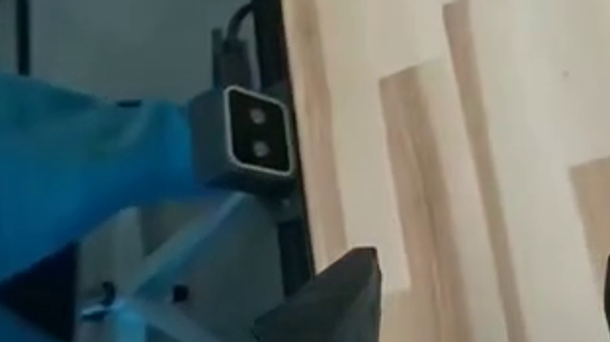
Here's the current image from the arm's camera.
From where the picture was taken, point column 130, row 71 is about 181.5 cm away.
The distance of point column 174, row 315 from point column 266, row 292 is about 19.9 cm.
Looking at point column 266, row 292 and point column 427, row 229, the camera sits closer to point column 427, row 229.
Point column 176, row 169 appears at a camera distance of 102.2 cm.
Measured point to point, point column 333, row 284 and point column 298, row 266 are 25.4 cm apart.
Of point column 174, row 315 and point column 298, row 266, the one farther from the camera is point column 174, row 315.
